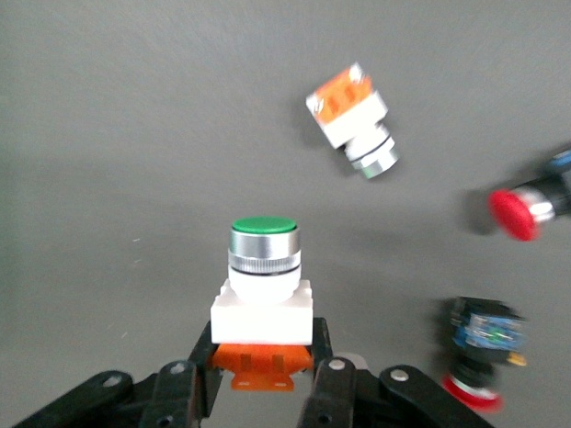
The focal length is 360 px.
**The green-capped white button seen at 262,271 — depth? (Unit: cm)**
12.5

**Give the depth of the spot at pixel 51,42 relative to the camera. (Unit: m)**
0.237

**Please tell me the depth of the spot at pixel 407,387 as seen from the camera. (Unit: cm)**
10.2

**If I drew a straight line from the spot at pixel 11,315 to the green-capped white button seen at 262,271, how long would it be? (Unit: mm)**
285

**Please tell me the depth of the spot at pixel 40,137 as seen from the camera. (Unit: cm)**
25.4

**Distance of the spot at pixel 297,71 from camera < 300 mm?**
yes

